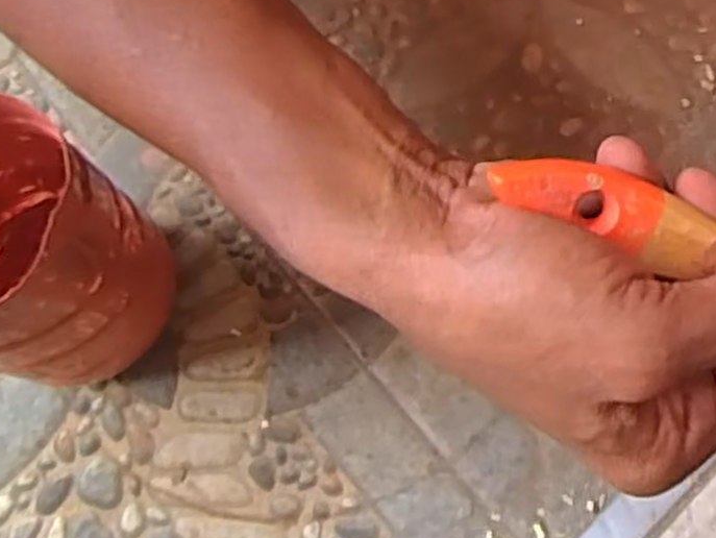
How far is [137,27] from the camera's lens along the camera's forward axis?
0.275 metres

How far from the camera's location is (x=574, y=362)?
20.9cm

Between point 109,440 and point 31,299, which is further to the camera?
point 109,440

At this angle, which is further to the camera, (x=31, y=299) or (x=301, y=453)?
(x=301, y=453)

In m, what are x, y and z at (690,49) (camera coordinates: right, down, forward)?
(0.175, -0.115, 0.409)

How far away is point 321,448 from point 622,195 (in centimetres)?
20.1

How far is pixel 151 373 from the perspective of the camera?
0.393 meters

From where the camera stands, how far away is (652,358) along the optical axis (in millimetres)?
201

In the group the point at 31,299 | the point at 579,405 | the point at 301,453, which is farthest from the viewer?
the point at 301,453

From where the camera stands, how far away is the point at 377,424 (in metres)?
0.378

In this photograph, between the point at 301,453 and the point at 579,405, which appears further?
the point at 301,453

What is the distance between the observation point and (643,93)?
0.405 meters

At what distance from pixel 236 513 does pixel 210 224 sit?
0.132 meters

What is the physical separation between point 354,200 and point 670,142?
222mm

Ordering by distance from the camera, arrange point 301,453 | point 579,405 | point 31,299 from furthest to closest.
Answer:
point 301,453
point 31,299
point 579,405

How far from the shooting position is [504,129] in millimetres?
407

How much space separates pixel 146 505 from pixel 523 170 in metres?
0.241

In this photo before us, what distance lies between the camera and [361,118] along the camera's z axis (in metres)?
0.264

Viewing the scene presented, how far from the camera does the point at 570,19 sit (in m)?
0.421

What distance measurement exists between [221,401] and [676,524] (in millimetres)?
198

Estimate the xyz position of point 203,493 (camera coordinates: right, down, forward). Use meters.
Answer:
(-0.064, 0.092, 0.378)

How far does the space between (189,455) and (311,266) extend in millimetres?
167

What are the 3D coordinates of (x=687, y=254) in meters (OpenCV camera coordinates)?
(0.094, -0.004, 0.229)
